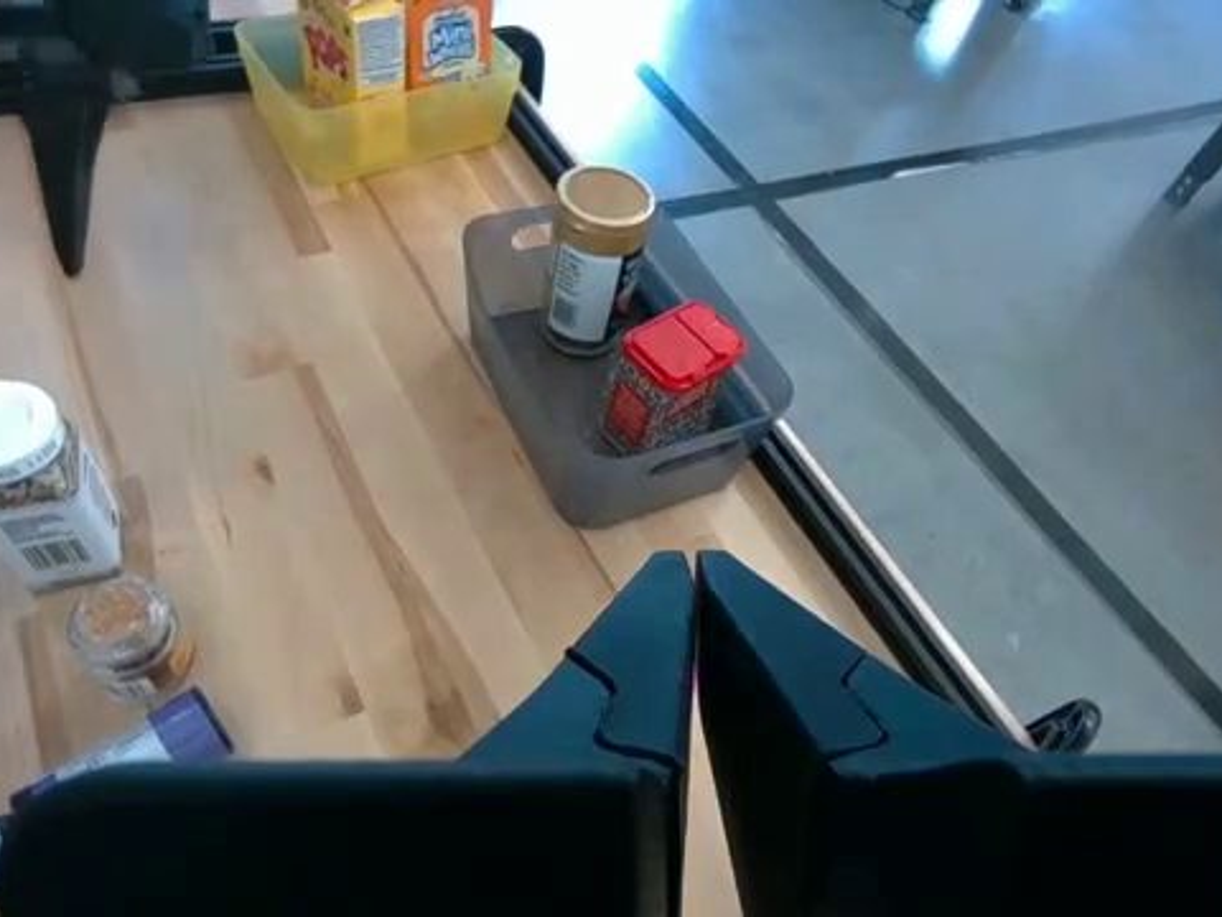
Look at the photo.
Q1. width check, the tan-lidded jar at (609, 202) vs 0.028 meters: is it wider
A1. yep

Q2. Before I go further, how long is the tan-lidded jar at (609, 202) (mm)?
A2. It's 116 millimeters long.

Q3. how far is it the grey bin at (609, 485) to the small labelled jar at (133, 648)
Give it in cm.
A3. About 23.1 centimeters apart.

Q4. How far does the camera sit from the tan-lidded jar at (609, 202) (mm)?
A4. Around 485 millimeters.

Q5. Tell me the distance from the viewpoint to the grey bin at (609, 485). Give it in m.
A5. 0.445 meters from the camera.

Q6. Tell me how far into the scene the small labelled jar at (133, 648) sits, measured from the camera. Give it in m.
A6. It's about 0.345 meters away.

